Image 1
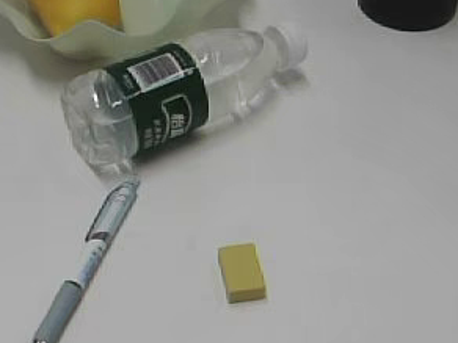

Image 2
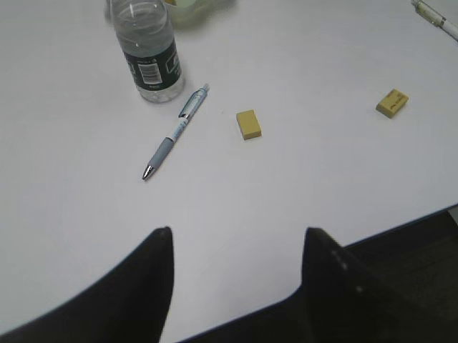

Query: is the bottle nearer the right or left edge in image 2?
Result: Left
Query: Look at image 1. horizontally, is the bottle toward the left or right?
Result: Left
